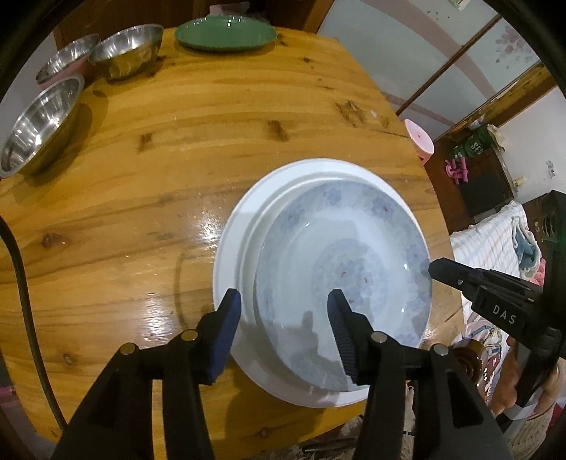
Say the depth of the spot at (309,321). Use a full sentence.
From the viewpoint of this photo, the spot at (309,321) is 16.6 cm away.

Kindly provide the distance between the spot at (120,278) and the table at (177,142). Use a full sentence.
A straight line from the spot at (120,278) to the table at (177,142) would be 13.5 cm long.

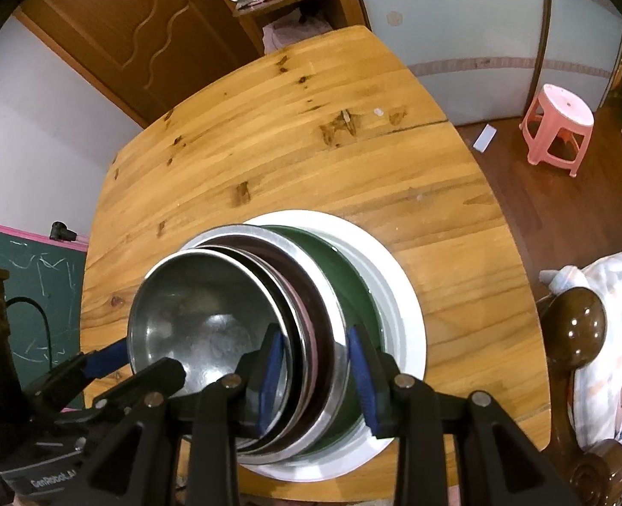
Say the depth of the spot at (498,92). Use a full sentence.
From the viewpoint of this photo, the spot at (498,92) is 73.5 cm away.

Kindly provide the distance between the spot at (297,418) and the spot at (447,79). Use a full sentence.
A straight line from the spot at (297,418) to the spot at (447,79) would be 107.0 cm long.

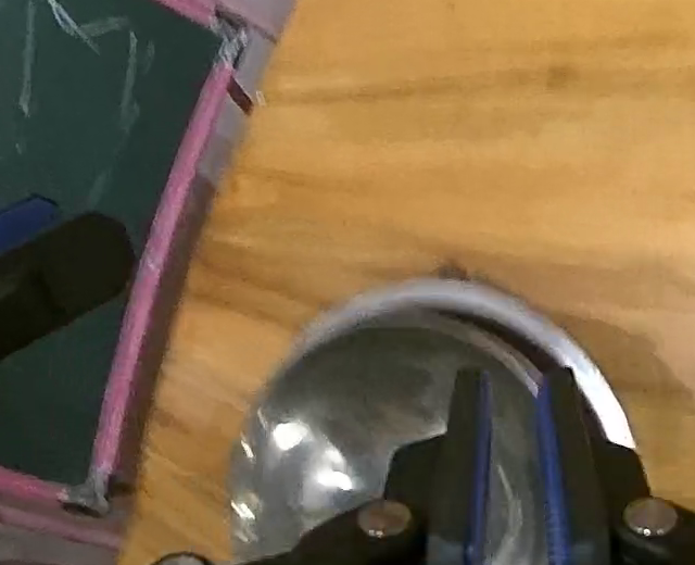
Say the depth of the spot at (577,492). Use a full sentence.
From the viewpoint of this photo, the spot at (577,492) is 8.3 cm away.

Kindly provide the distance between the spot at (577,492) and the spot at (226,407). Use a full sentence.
A straight line from the spot at (577,492) to the spot at (226,407) would be 26.5 cm long.

